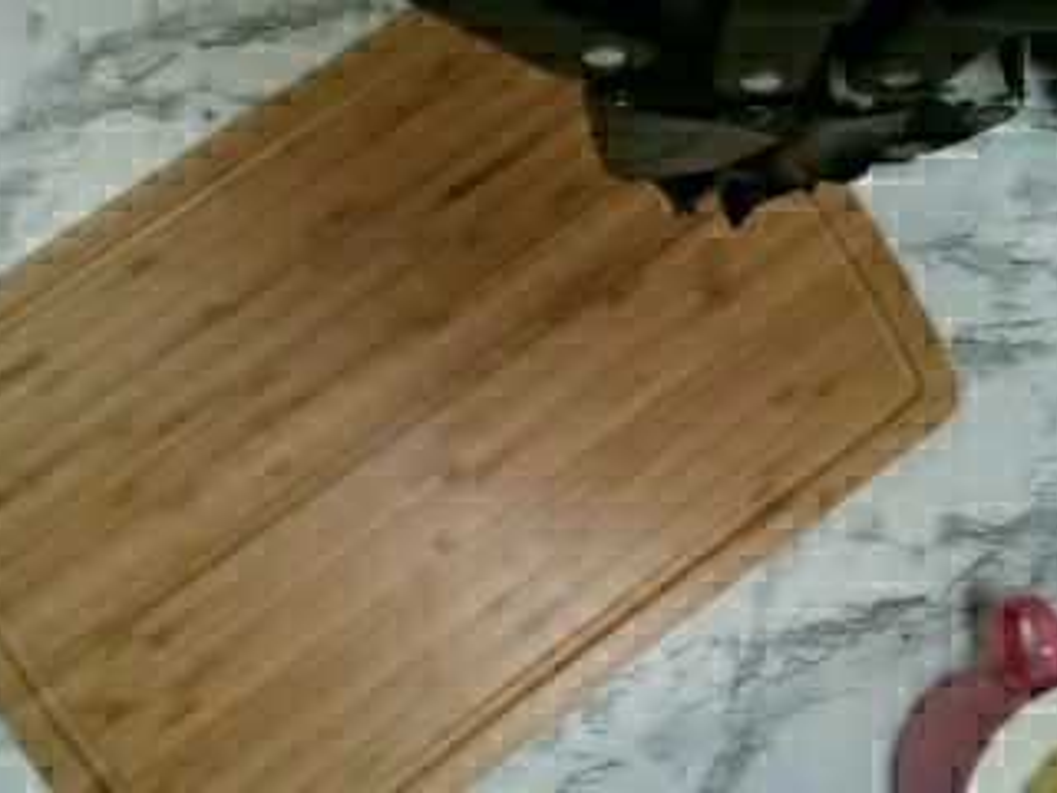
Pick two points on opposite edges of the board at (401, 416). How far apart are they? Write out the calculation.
True size ~ 29.2 cm
Endpoints: (218, 137), (585, 695)
Apparent size = sqrt((585 - 218)**2 + (695 - 137)**2) = 668 px
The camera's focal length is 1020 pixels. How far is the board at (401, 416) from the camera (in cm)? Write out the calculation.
Depth = focal length * true size / apparent size = 1020 * 29.2 / 668 = 44.6 cm
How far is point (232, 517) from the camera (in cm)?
43.2
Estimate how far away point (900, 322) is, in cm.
45.6
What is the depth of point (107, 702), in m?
0.42
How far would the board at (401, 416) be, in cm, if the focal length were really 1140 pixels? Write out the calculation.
Depth = focal length * true size / apparent size = 1140 * 29.2 / 668 = 49.8 cm
